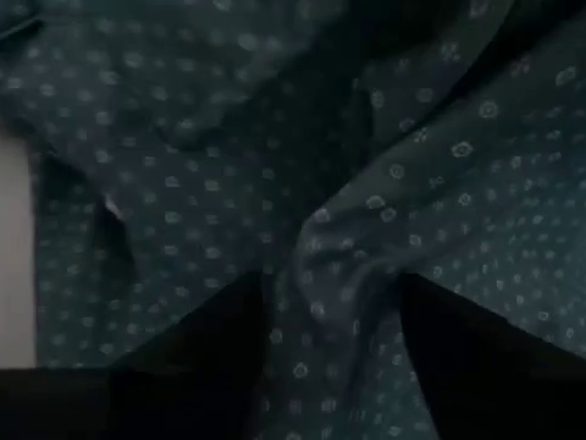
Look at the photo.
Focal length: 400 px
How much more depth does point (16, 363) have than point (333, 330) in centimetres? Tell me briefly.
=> Around 3.4 centimeters deeper.
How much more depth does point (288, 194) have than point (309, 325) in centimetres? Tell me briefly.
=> Around 3.3 centimeters deeper.
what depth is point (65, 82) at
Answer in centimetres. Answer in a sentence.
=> Its depth is about 12.1 centimeters.
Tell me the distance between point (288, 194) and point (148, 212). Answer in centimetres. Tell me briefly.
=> Around 4.6 centimeters, point to point.
